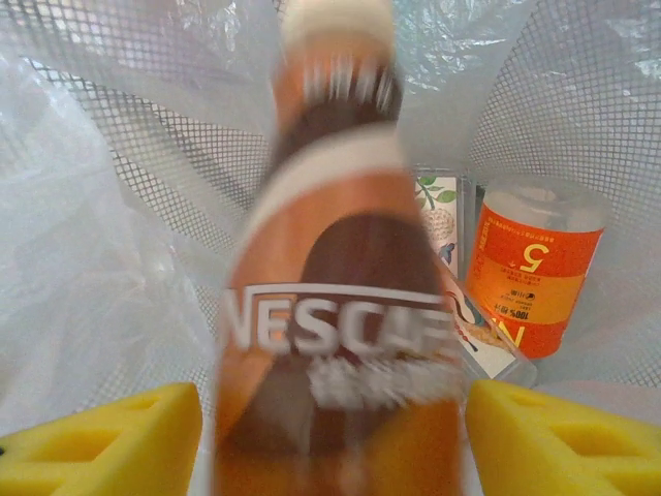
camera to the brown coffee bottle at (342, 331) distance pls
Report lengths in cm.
7.3 centimetres
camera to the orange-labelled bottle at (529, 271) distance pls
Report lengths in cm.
19.3 centimetres
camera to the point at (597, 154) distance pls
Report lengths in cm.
17.5 centimetres
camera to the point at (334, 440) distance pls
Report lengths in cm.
6.9 centimetres
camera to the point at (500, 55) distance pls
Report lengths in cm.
16.7 centimetres
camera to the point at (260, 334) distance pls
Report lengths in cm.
7.5 centimetres
